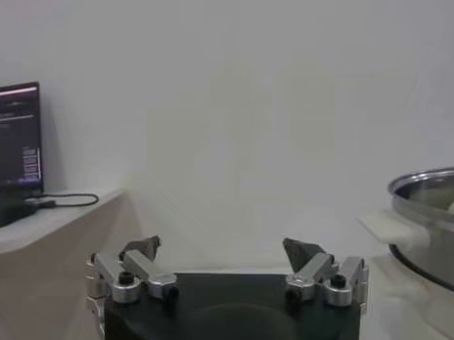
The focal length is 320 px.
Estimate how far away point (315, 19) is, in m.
0.633
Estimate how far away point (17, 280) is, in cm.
82.2
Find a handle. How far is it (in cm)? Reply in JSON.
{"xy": [392, 230], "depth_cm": 32.7}
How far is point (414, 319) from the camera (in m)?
0.357
